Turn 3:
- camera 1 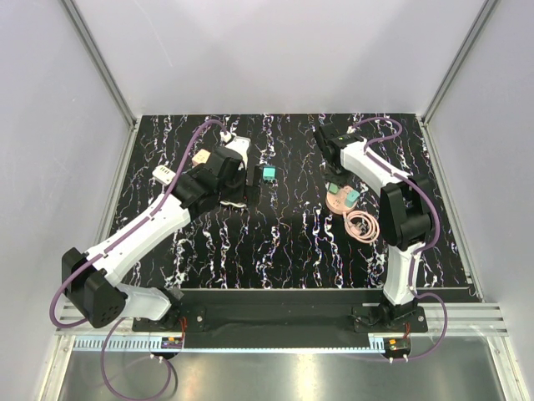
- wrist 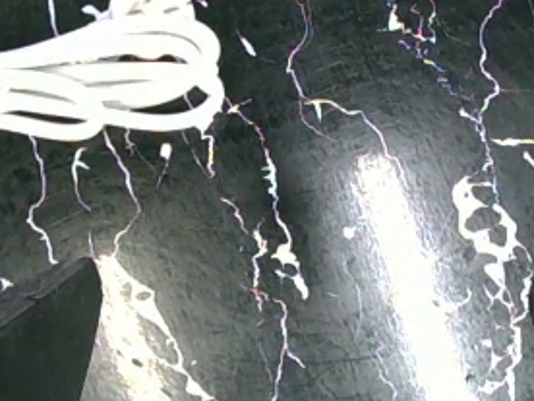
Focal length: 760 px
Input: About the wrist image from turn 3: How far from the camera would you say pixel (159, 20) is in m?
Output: It's about 0.298 m away.
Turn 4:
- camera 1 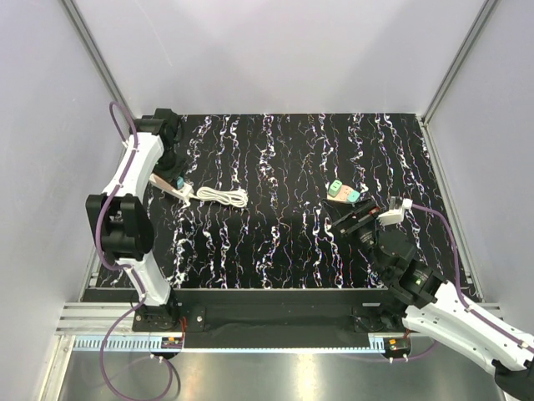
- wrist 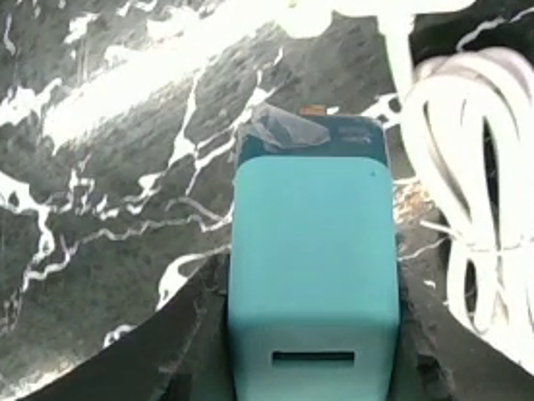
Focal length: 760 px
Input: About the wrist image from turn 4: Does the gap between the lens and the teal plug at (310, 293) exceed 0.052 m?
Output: Yes.
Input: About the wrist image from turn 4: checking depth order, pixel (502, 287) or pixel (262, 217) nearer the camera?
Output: Pixel (262, 217) is in front.
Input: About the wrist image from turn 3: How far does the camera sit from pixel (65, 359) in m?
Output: Depth: 0.134 m.
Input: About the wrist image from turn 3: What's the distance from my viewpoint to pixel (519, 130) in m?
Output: Depth: 0.341 m.
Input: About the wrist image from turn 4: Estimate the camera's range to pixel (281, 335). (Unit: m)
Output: Around 0.115 m.
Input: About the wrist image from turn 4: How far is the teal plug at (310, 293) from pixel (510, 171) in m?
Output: roughly 0.160 m
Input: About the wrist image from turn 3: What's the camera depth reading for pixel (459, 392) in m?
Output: Maybe 0.347 m.
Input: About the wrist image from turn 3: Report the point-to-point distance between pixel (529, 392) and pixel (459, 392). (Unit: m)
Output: Roughly 0.033 m.
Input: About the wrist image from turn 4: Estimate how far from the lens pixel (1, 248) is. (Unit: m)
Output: Looks like 0.312 m.
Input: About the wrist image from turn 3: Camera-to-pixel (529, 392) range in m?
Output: About 0.347 m.
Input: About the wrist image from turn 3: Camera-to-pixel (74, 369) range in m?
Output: Around 0.139 m.
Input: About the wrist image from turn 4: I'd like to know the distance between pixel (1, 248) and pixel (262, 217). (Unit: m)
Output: Approximately 0.217 m.
